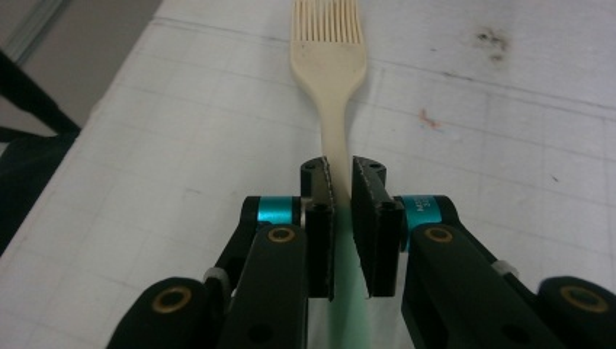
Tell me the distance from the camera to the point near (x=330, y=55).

Around 0.127 metres

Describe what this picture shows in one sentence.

A black gripper with teal bands has its two jaws on either side of a utensil with a cream-coloured, comb-like head and a pale green handle, above a white surface marked with faint grid lines.

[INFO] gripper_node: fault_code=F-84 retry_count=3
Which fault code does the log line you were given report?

The log line reports fault code F-84.

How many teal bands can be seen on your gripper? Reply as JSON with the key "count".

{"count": 2}

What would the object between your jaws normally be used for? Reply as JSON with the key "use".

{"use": "handling food, such as stirring, lifting or basting it while cooking"}

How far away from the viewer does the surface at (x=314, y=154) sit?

Around 0.130 metres

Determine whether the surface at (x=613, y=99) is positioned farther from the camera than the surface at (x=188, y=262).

Yep

